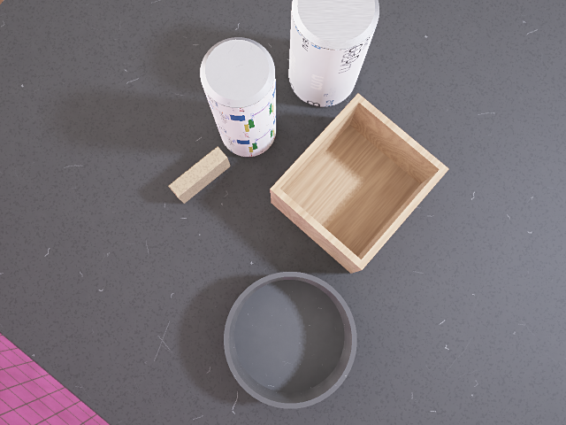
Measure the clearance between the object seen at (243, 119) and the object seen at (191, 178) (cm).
0.8 centimeters
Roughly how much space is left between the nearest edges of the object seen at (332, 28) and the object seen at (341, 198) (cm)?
1.7 centimeters
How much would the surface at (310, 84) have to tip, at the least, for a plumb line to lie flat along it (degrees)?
0 deg
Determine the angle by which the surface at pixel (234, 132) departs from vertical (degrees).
0 deg
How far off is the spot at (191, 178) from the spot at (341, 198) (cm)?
13.9 centimeters
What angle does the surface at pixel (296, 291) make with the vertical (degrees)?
90 deg
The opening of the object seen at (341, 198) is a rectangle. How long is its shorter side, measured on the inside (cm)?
8.7 centimeters
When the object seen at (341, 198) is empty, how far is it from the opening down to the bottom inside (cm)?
5.6 centimeters
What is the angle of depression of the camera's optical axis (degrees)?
81 deg
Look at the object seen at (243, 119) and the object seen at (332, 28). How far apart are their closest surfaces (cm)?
3.2 centimeters
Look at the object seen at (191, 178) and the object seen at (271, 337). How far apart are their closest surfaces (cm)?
10.1 centimeters
